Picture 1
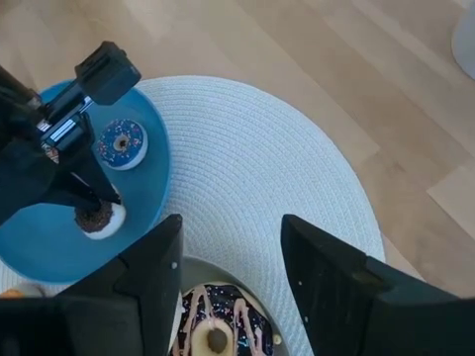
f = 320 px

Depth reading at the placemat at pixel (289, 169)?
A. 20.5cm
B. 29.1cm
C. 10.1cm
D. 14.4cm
B.
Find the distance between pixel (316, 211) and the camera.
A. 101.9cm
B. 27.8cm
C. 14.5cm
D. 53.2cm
B.
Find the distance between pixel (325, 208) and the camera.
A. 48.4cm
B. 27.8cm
B.
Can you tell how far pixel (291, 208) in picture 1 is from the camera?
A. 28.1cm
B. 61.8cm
A.
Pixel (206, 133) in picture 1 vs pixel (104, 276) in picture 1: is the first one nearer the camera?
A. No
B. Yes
A.
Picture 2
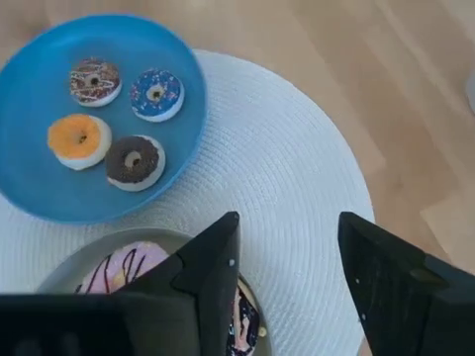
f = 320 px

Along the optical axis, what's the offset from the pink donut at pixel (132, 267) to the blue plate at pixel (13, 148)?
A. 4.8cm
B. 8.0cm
B.
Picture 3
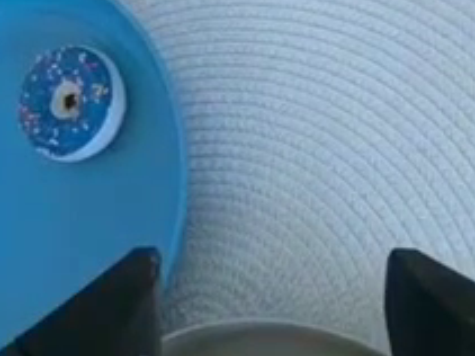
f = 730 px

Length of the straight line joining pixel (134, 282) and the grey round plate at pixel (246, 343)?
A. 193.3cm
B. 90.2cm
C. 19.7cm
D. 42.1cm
C.
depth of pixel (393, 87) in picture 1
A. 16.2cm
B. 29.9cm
B.
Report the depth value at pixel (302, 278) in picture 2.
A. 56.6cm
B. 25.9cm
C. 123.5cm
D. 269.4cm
B.
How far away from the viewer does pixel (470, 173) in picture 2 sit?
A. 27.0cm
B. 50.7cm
A.
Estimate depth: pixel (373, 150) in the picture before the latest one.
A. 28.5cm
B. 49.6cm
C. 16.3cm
A.
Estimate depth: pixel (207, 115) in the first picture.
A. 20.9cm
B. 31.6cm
B.
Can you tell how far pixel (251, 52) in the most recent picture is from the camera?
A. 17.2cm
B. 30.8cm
B.
